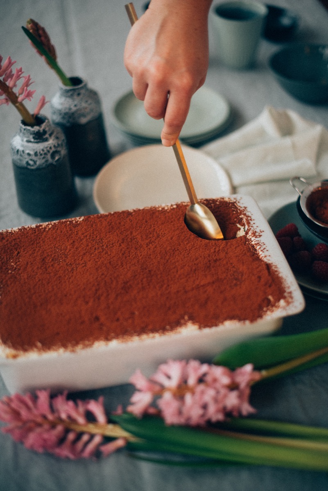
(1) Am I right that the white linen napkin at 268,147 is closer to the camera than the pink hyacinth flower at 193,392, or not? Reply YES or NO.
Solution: NO
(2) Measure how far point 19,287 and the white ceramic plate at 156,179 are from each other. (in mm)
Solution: 257 mm or so.
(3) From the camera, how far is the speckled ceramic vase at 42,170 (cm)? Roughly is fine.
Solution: It's 59 cm away.
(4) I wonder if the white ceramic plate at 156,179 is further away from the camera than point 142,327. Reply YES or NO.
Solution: YES
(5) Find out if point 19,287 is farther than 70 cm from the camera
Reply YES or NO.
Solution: NO
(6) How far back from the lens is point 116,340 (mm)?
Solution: Around 465 mm.
